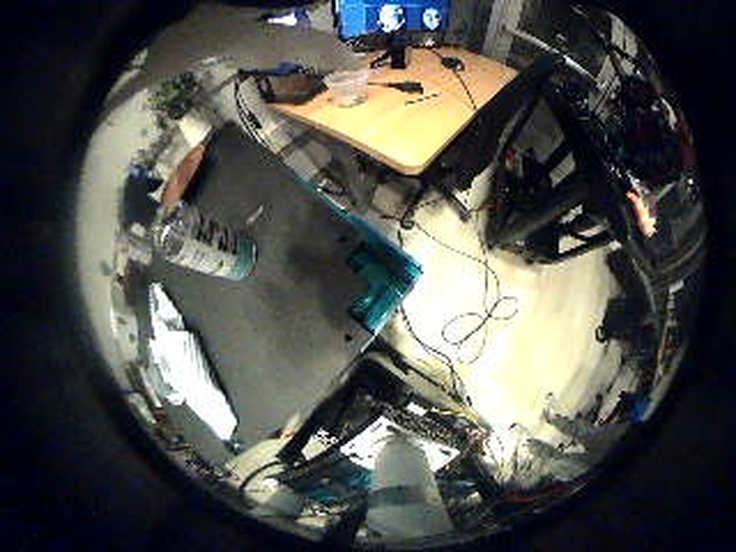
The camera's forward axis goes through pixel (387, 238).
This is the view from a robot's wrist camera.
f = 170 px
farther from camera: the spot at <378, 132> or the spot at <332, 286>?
the spot at <378, 132>
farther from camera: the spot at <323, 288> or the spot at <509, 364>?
the spot at <509, 364>
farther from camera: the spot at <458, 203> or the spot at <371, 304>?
the spot at <458, 203>
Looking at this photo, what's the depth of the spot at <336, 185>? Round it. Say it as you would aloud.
forty-seven inches
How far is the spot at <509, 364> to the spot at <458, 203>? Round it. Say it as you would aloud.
forty-four inches
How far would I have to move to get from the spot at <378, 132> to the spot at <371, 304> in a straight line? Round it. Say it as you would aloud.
thirteen inches
